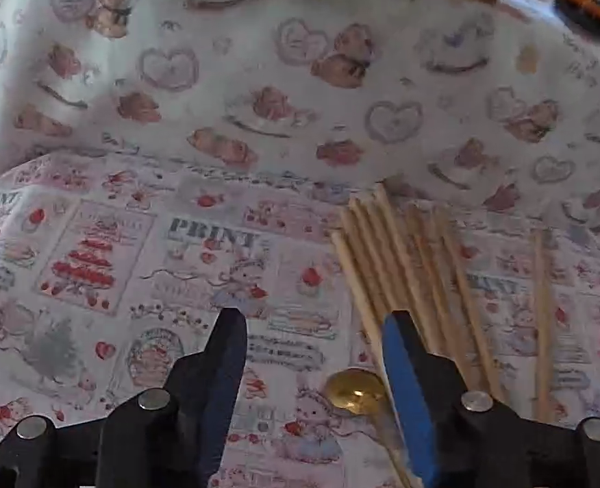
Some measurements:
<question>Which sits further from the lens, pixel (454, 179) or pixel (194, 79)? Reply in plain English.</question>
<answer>Pixel (454, 179) is deeper.</answer>
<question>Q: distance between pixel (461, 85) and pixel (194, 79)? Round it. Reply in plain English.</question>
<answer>My estimate is 0.15 m.</answer>
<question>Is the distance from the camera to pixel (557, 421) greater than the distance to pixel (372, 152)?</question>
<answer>No.</answer>
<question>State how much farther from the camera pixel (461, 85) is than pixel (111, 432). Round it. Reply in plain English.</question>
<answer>That's about 0.15 m.</answer>
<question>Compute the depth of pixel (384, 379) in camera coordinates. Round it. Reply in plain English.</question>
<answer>Looks like 0.20 m.</answer>
